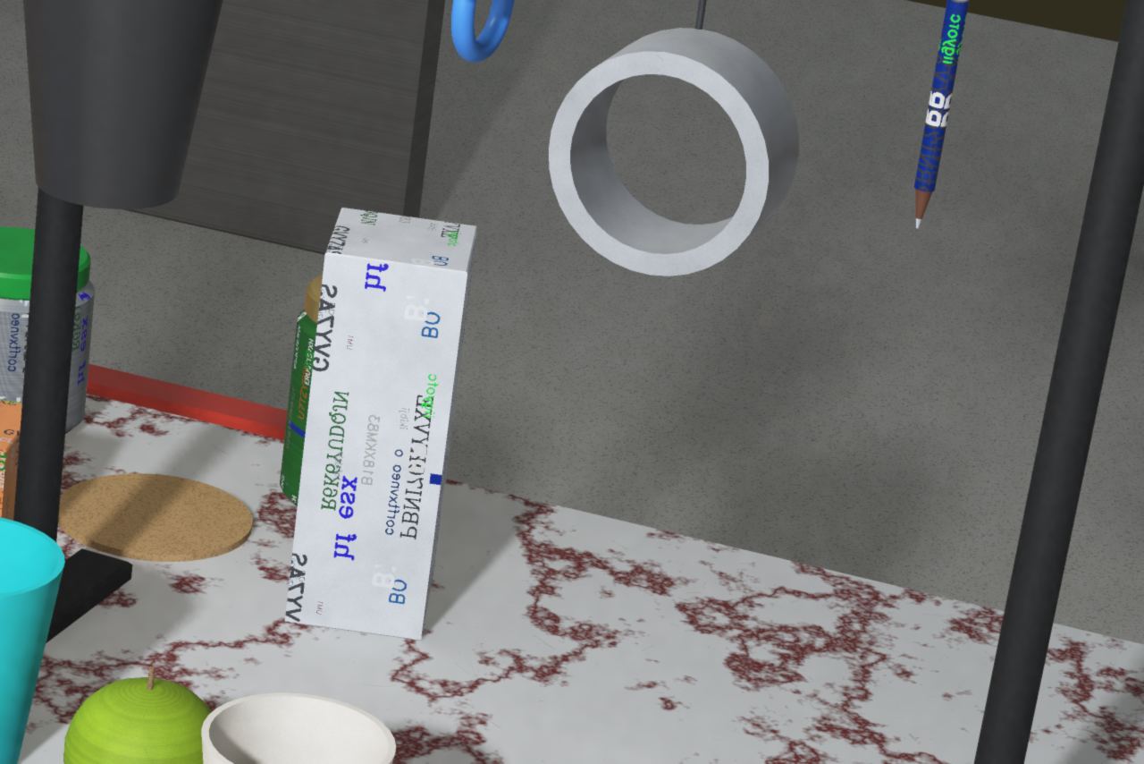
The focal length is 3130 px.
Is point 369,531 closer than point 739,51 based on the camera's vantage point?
No

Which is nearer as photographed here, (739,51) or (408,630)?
(739,51)

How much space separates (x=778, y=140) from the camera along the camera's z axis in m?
1.28

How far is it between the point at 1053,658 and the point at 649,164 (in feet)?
9.87

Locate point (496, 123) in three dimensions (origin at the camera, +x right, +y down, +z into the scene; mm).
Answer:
(-114, -390, 4715)

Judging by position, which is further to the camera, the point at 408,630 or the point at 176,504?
the point at 176,504

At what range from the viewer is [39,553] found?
1.40 metres

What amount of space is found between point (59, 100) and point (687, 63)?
0.916ft

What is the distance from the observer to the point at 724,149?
4.74m

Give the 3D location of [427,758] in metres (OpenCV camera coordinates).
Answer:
(-0.067, 0.175, 1.457)

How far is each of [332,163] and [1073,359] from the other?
277.7 cm

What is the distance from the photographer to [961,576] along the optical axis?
335.4cm

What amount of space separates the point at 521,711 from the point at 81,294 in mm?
386

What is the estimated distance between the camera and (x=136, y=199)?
4.489 feet

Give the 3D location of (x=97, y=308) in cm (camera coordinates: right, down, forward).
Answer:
(-57.0, -8.9, 376.2)

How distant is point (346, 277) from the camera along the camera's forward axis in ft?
4.93

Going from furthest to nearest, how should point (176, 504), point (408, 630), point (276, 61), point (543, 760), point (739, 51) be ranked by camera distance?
1. point (276, 61)
2. point (176, 504)
3. point (408, 630)
4. point (543, 760)
5. point (739, 51)

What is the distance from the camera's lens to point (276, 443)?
5.855 feet

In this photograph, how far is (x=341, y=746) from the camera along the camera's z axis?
1.31 meters

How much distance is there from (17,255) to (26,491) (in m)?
0.27

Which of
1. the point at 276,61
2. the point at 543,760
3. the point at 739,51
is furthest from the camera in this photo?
the point at 276,61

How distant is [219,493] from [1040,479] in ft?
1.80

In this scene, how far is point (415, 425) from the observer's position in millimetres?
1530
